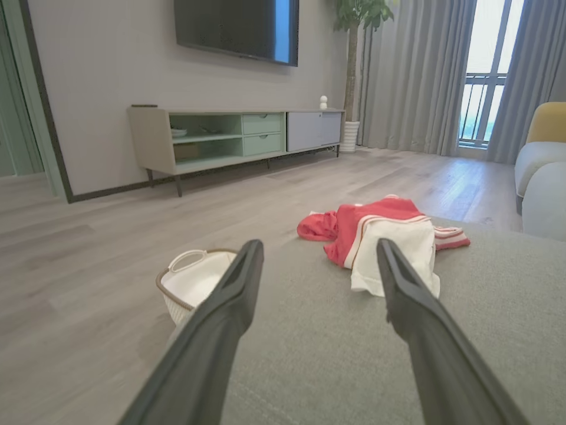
straight-line distance the television at pixel x=235, y=26 to the balcony door at pixel x=486, y=71: 2.82 meters
d(the low media cabinet at pixel x=235, y=135, the spot at pixel x=543, y=35): 3.21 meters
which nearer the balcony door at pixel x=486, y=71 or the low media cabinet at pixel x=235, y=135: The low media cabinet
d_depth(the spot at pixel x=499, y=35, the spot at pixel x=534, y=276): 2.60 meters
